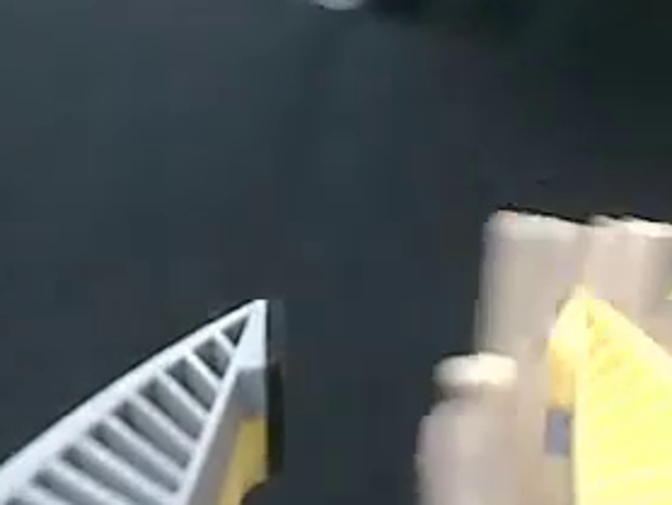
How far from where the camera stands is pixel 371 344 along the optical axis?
37.0cm

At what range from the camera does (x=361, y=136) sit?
426 mm

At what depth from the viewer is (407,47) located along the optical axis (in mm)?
462

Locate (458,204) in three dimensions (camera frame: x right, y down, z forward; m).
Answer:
(0.046, -0.018, 0.413)

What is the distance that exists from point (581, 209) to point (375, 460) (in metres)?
0.137

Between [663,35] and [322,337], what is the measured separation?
340mm

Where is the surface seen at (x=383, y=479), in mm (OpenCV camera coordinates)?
(14, 68, 343)

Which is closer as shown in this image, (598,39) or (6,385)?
(6,385)

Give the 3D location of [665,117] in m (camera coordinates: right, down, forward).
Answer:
(0.139, -0.057, 0.459)

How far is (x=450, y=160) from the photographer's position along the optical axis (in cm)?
42.6

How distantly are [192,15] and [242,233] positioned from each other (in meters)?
0.117

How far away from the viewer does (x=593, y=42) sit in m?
0.612

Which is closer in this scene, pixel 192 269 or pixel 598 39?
pixel 192 269

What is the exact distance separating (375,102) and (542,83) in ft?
0.249

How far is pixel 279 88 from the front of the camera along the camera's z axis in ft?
1.428

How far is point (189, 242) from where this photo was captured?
384mm

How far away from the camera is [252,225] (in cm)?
39.2

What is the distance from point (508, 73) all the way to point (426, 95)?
0.041 metres

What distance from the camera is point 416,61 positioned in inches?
18.02

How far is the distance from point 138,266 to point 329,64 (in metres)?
0.129
